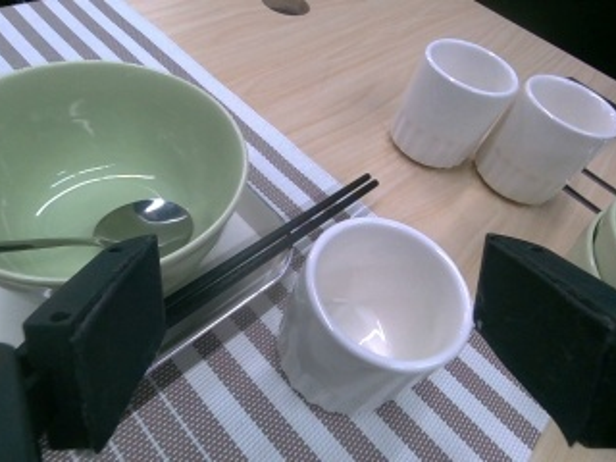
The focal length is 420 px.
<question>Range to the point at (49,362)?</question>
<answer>5.9 cm</answer>
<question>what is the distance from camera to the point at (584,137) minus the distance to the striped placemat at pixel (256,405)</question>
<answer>7.5 cm</answer>
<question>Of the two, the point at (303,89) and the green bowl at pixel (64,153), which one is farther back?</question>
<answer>The point at (303,89)</answer>
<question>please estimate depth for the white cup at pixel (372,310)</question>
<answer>20.5 cm</answer>
